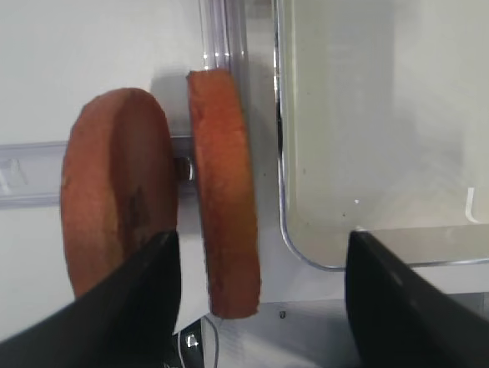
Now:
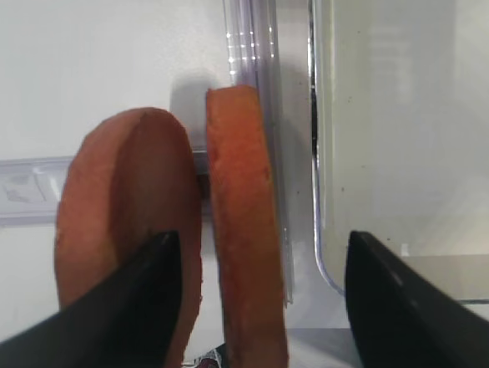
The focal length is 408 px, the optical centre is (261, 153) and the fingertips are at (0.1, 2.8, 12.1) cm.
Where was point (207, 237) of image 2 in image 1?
[183, 216]
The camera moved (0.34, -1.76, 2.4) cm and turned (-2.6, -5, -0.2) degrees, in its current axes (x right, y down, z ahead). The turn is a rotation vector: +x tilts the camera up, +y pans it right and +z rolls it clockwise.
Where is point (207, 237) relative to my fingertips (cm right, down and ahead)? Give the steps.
Match in image 1: (183, 216)
Lens distortion: small
With the camera's turn undone = (183, 216) rotated by (2.6, 5, 0.2) degrees = (220, 196)
Parallax in y = 196 - 237 = -41 px
Pixels from centre = 196 - 153 = 43 px
Depth = (focal length * move down - pixels from centre * move ahead) / parallax = (408 * (-1.76) - 43 * 2.4) / (-41) = (-718.08 - 103.2) / (-41) = -821.28 / (-41) = 20.0 cm
Right of the camera = (x - centre x) * depth / focal length = (207 - 261) * 20.0 / 408 = -2.6 cm
Down from the camera = (y - centre y) * depth / focal length = (237 - 153) * 20.0 / 408 = 4.1 cm
Offset = (right, down, depth) - fingertips = (-2.6, 4.1, 20.0) - (0.1, 2.8, 12.1) = (-2.7, 1.3, 7.9) cm
Would closing now pinch that exact spot? no
